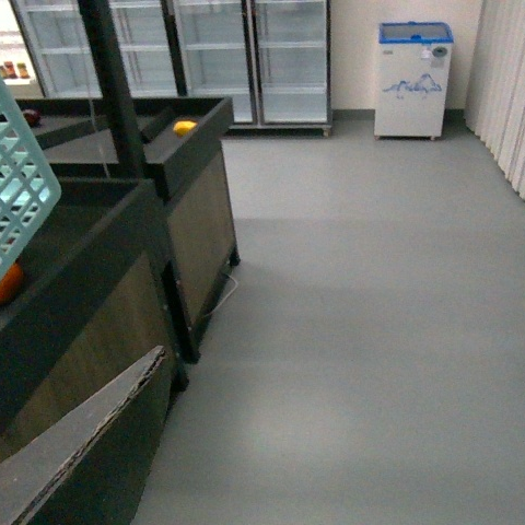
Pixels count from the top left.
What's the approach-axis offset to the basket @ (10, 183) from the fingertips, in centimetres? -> 31.3 centimetres
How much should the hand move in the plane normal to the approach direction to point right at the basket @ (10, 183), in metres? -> 0.293 metres to the left, 0.064 metres down
